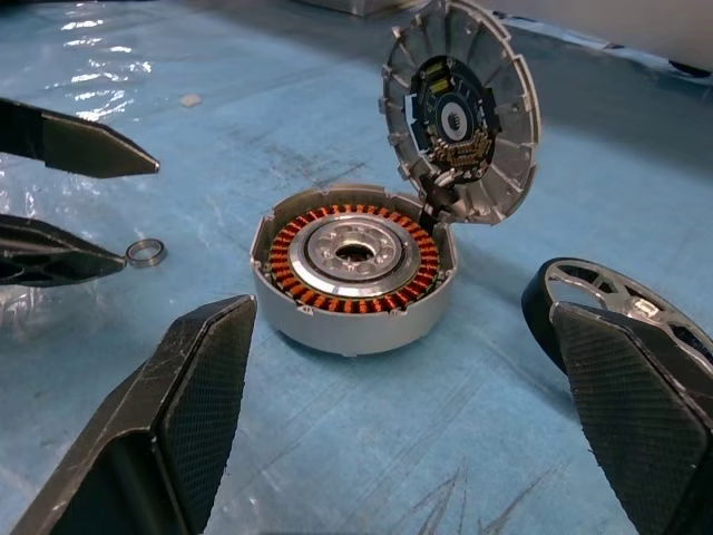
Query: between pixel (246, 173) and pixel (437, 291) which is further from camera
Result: pixel (246, 173)
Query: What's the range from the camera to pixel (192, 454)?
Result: 0.068 m
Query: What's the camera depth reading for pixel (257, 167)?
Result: 0.312 m
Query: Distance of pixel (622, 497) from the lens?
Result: 0.076 m
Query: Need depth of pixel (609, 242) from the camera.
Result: 0.254 m
